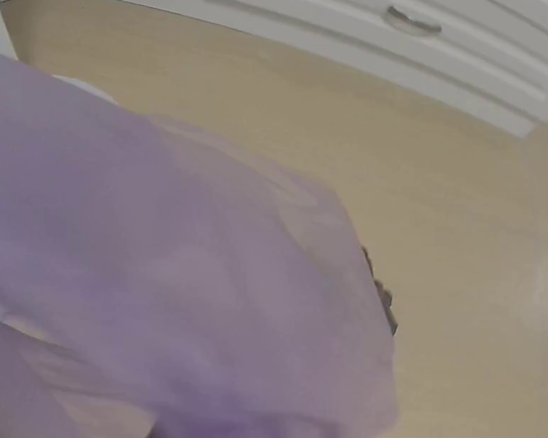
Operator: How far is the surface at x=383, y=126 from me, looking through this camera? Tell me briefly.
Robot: The surface at x=383, y=126 lies at roughly 0.713 m from the camera.
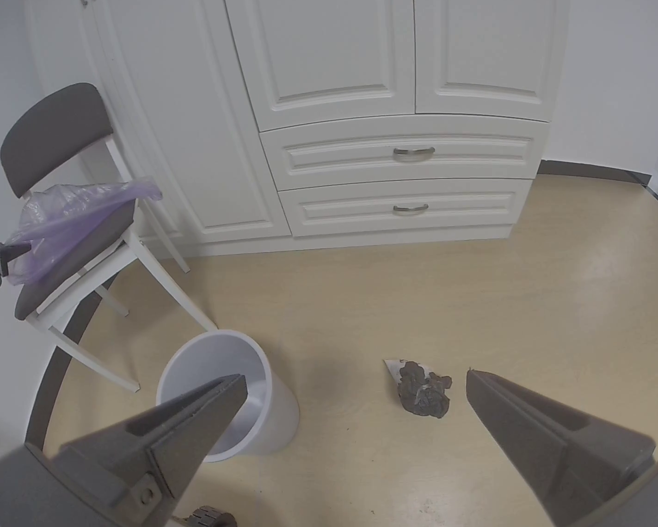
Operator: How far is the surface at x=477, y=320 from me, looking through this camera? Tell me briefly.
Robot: The surface at x=477, y=320 lies at roughly 0.581 m from the camera.
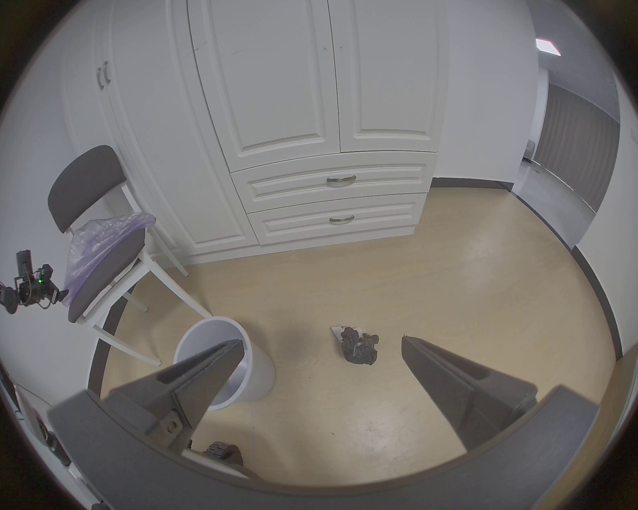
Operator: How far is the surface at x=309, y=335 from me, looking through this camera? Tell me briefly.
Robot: The surface at x=309, y=335 lies at roughly 0.575 m from the camera.
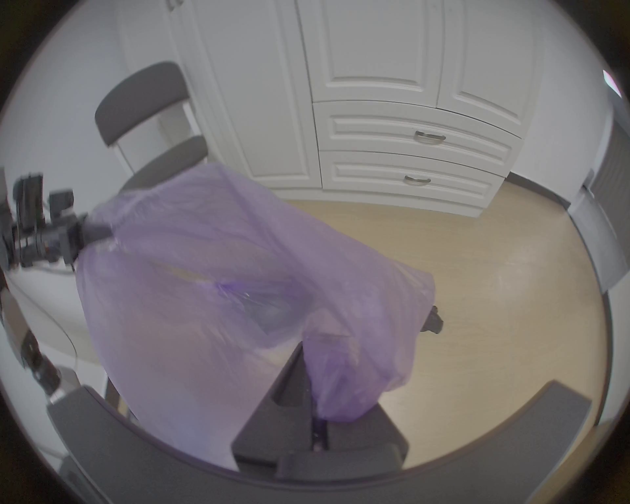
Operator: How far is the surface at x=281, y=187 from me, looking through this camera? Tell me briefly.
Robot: The surface at x=281, y=187 lies at roughly 0.783 m from the camera.
